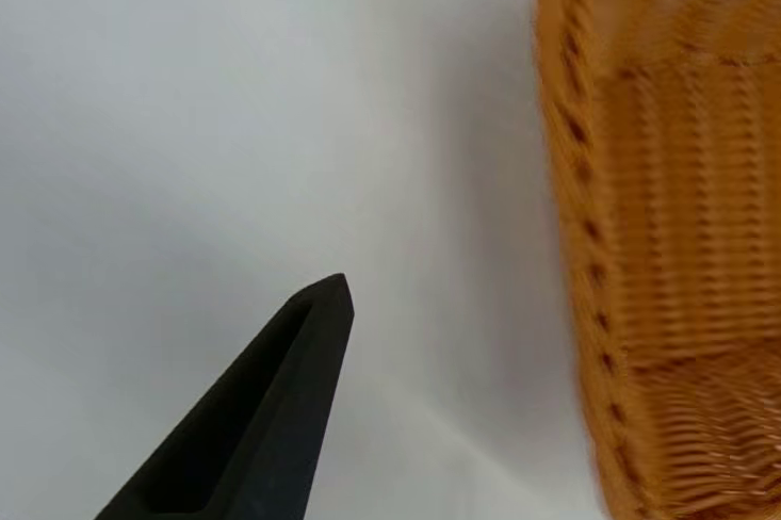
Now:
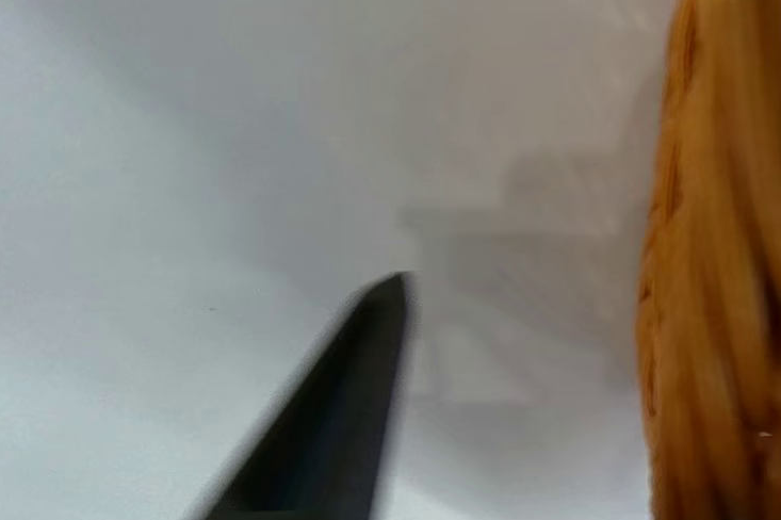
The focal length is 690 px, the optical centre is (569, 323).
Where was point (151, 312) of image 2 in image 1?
hidden
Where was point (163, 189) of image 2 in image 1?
[316, 233]
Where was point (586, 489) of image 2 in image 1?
[565, 446]
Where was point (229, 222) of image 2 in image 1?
[346, 250]
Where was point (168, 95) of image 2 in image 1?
[323, 186]
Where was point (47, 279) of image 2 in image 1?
[255, 286]
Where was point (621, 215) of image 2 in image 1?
[550, 240]
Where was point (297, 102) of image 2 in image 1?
[381, 186]
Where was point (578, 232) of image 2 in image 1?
[527, 252]
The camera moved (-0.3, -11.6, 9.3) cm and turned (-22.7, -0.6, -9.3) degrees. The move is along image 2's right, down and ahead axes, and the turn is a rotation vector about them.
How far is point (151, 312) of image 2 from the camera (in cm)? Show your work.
In image 1: hidden, so can't triangulate
Depth by eye ≈ 13.5 cm
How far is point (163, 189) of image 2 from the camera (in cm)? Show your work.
In image 1: (316, 233)
Lens distortion: small
Without the rotation = (316, 233) rotated by (22.7, 0.6, 9.3) degrees = (330, -124)
Parallax in y = -124 - 189 = -313 px
Pixels from centre = -124 - 323 = -447 px
Depth = (focal length × move down - pixels from centre × move ahead) / parallax = (690 × (-11.6) - (-447) × 9.3) / (-313) = (-8004 - (-4157.1)) / (-313) = -3846.9 / (-313) = 12.3 cm
